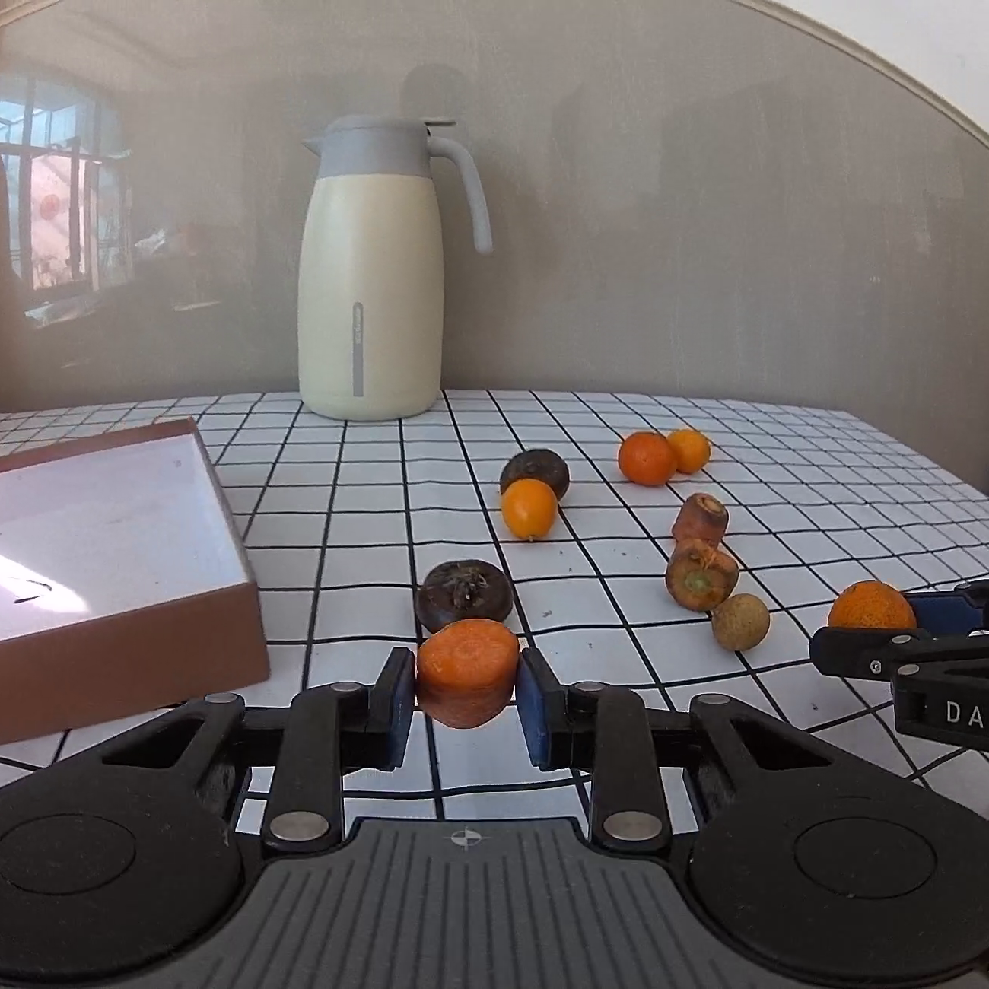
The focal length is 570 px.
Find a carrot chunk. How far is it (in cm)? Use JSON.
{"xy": [468, 670], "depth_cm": 13.0}
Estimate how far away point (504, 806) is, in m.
0.167
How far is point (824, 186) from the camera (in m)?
0.534
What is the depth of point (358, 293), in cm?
43.3
